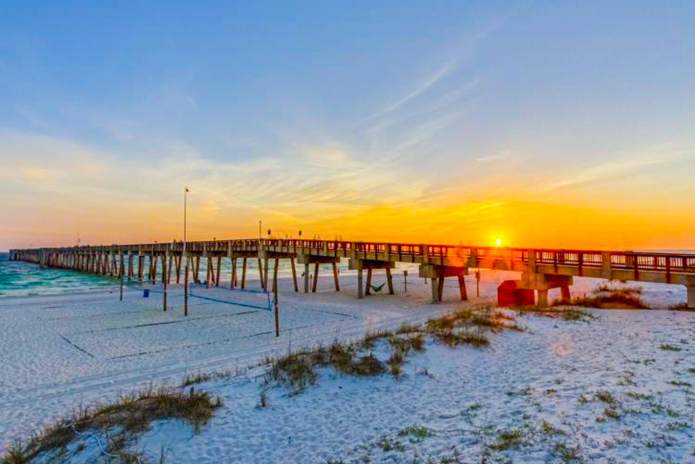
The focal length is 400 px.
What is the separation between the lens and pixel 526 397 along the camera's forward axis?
8432 millimetres

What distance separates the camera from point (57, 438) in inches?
291

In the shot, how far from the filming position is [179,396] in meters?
8.85

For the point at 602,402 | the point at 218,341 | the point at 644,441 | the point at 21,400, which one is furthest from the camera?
the point at 218,341

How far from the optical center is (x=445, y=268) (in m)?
30.2

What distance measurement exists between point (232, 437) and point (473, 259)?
2061 cm

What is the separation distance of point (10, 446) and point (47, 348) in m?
10.0

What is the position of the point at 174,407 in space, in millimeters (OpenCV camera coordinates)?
(-3555, 3600, 8231)

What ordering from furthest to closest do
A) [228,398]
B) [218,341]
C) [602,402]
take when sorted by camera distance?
[218,341]
[228,398]
[602,402]

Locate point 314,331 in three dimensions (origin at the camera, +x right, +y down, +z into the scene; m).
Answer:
(-1.56, 4.72, 18.91)

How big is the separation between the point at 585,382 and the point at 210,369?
10.4 metres

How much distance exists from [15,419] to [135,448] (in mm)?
5243

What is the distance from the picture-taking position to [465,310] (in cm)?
1878

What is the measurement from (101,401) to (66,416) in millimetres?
1202

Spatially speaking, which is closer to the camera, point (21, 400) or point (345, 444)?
point (345, 444)

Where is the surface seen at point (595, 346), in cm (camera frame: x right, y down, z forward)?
(727, 338, 1199)

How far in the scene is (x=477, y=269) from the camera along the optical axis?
28304 mm

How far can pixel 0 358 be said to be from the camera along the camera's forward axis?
14988mm

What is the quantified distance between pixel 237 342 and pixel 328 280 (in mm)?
33955

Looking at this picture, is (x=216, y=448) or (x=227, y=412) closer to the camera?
(x=216, y=448)

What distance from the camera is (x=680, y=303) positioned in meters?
20.4

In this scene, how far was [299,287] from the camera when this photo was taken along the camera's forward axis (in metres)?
43.9

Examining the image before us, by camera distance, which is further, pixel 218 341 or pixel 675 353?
pixel 218 341
